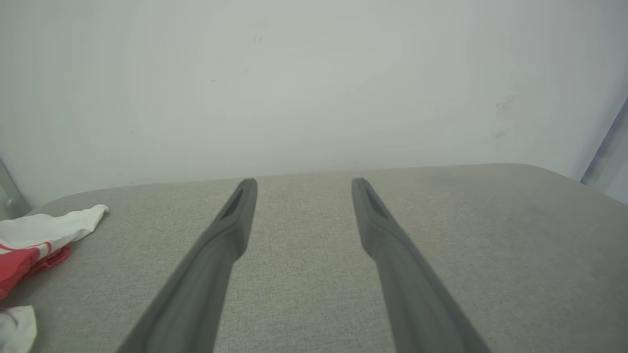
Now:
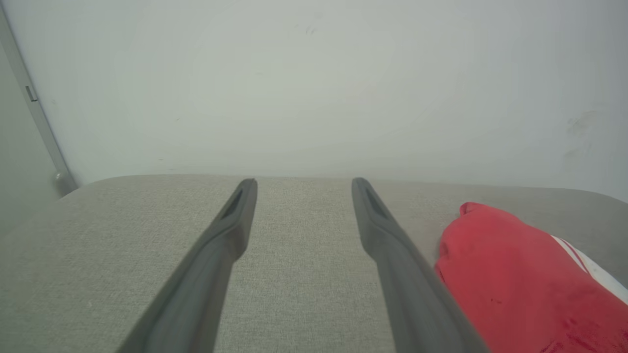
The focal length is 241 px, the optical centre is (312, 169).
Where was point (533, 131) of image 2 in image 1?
[468, 117]
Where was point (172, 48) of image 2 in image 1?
[122, 60]
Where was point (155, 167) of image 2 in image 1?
[114, 181]
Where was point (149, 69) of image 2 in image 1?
[99, 83]
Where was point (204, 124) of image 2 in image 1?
[161, 133]
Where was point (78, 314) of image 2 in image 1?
[50, 318]
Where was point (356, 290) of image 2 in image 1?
[310, 264]
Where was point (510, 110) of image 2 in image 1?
[446, 99]
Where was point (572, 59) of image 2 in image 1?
[494, 51]
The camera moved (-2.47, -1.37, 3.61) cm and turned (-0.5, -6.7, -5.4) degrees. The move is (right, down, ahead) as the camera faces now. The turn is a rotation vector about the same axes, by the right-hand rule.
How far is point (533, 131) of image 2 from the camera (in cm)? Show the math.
In image 1: (468, 117)
Lens distortion: too large to triangulate
Depth by eye ≈ 61.9 cm
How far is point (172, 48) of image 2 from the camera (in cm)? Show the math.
In image 1: (122, 60)
Lens distortion: small
With the camera's turn undone = (122, 60) rotated by (0.5, 6.7, 5.4) degrees = (173, 51)
Parallax in y = 51 − 48 = 3 px, too small to triangulate
Depth by eye ≈ 51.7 cm
